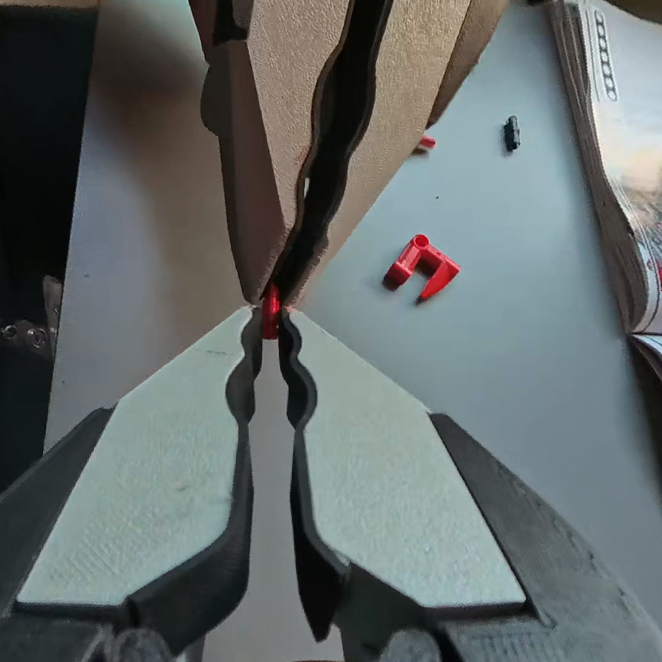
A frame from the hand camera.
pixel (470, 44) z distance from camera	0.155 m
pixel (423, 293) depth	0.218 m
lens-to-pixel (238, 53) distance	0.120 m
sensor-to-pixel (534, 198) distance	0.264 m
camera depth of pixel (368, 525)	0.074 m
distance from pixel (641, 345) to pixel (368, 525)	0.213 m
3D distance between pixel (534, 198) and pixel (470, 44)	0.124 m
